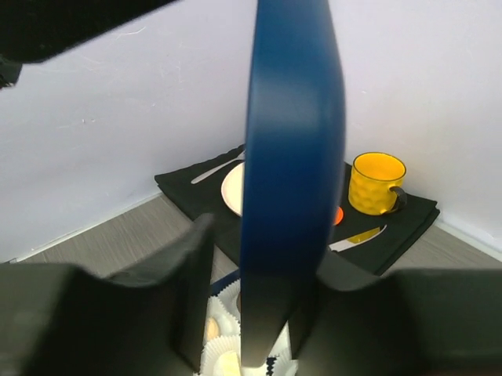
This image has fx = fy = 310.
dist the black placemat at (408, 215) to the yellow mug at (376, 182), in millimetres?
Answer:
The vector from the black placemat at (408, 215) to the yellow mug at (376, 182) has a length of 99 millimetres.
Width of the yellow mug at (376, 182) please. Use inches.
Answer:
A grasp on the yellow mug at (376, 182) requires a jaw opening of about 3.0 inches.
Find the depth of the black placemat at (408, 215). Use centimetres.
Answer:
The estimated depth of the black placemat at (408, 215) from the camera is 54.1 centimetres.
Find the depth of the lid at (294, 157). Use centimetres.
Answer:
In this image, the depth of the lid at (294, 157) is roughly 5.5 centimetres.
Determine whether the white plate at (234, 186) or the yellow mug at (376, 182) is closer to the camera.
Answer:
Measured from the camera, the closer of the white plate at (234, 186) and the yellow mug at (376, 182) is the yellow mug.
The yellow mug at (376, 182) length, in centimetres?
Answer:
The span of the yellow mug at (376, 182) along its longest direction is 11.5 centimetres.
